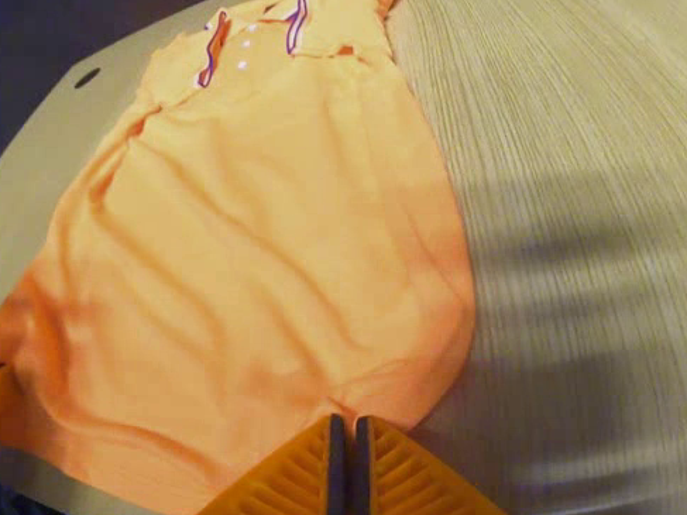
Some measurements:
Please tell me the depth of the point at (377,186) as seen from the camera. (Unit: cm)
22.6
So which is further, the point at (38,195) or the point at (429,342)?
point at (38,195)
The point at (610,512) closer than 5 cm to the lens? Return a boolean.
False
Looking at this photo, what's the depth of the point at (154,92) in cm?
38.2
